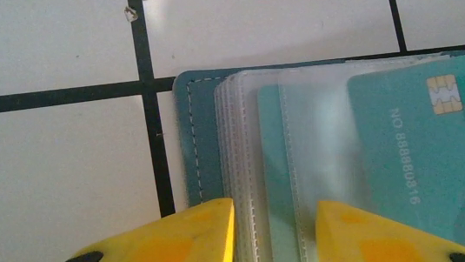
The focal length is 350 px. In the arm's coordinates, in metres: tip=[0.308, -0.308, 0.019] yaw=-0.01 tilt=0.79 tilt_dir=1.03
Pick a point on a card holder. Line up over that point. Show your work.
Card holder: at (199, 142)
Going straight down, the gripper lands at: (273, 216)
Gap right in the image ≈ -0.020 m
Gap up in the image ≈ 0.020 m
Image right, in the arm's axes = (cos(yaw), sin(yaw)) = (cos(-0.01), sin(-0.01)) = (1.000, -0.010)
Image up, in the arm's axes = (-sin(yaw), cos(yaw)) = (0.010, 1.000)
Move = gap right × image right + gap up × image up = -0.020 × (1.000, -0.010) + 0.020 × (0.010, 1.000) = (-0.020, 0.020) m
Target = tip + move = (0.308, -0.308) + (-0.020, 0.020) = (0.288, -0.288) m
Length of the move = √((-0.020)² + 0.020²) = 0.028 m
Lined up to begin with (within 0.02 m)? 0.028 ≥ 0.02, so no
